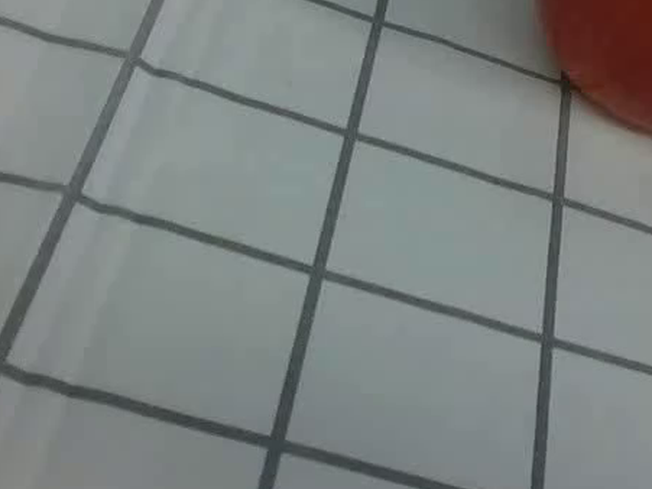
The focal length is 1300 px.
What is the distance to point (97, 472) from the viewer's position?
22.2cm

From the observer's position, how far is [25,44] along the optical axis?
0.932 feet

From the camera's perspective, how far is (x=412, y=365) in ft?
0.841

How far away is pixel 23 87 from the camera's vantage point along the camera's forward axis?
27.5 centimetres

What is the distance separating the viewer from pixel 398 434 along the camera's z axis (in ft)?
0.802

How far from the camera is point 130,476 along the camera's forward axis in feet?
0.731

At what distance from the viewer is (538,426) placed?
255 mm

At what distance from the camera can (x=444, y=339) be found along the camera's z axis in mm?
263

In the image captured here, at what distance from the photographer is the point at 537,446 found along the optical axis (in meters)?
0.251
